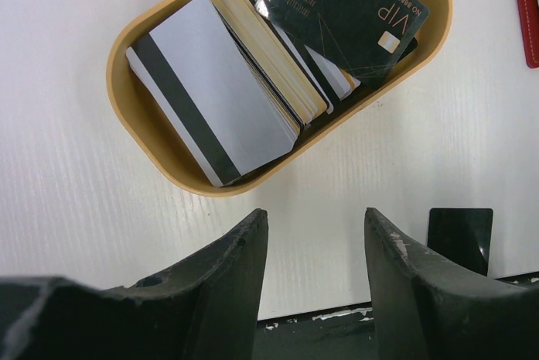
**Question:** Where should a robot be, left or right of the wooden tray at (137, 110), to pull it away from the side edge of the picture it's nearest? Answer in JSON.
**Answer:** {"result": "right"}

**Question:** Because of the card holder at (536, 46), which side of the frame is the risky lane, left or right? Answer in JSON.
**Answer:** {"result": "right"}

